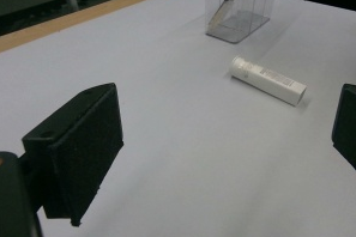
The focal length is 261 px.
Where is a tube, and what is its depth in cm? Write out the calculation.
Location: (267, 78)
Opposite edges: (232, 63), (302, 97)
Apparent size = √((302 − 232)² + (97 − 63)²) = 78 px
Physical size ≈ 9.0 cm
Distance from the camera = focal length × physical size / apparent size = 261 × 9.0 / 78 = 30.1 cm
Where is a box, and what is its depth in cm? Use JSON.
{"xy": [242, 1], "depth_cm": 36.3}
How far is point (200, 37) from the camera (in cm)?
40.8
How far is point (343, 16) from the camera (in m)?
0.49
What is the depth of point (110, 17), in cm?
46.0
